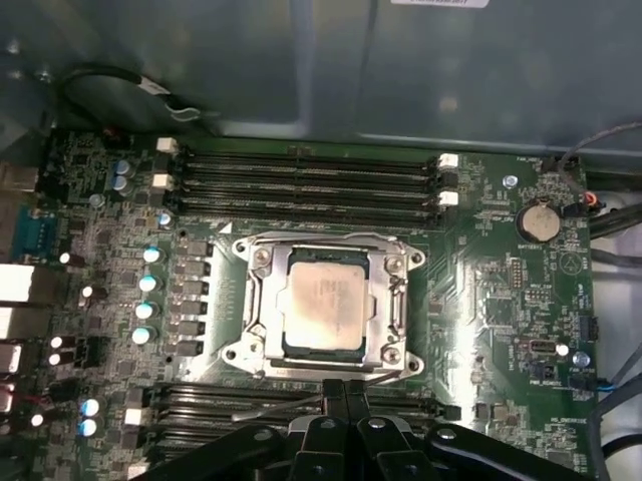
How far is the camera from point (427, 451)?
107 mm

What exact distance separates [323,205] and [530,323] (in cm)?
12.6

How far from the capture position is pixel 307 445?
0.326 feet

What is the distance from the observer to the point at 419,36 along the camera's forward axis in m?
0.139

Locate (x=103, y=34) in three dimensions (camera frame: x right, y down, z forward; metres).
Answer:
(-0.083, -0.081, 0.152)

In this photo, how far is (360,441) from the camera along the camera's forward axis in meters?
0.108

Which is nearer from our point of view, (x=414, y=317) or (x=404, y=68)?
(x=404, y=68)

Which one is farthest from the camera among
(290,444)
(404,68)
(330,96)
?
(330,96)

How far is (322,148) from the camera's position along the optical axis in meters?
0.223

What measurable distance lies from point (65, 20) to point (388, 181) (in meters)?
0.157

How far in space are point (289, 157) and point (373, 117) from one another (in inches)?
1.98

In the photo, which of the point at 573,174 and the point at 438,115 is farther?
the point at 573,174

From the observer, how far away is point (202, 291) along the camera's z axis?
0.671 ft

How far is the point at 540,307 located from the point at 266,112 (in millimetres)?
177

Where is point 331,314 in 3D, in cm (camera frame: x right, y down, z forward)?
(0.6, 3.5, 20.0)

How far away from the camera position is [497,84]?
16.5 centimetres

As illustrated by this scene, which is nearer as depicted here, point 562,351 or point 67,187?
point 562,351

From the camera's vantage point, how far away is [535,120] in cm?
19.2

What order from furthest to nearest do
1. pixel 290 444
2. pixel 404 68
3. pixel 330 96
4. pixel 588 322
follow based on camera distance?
pixel 588 322, pixel 330 96, pixel 404 68, pixel 290 444

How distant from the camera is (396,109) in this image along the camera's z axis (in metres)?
0.190

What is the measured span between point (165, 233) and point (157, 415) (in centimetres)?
9.2

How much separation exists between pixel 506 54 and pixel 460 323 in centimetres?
12.8

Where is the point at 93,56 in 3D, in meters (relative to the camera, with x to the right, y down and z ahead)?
(-0.093, -0.078, 0.163)
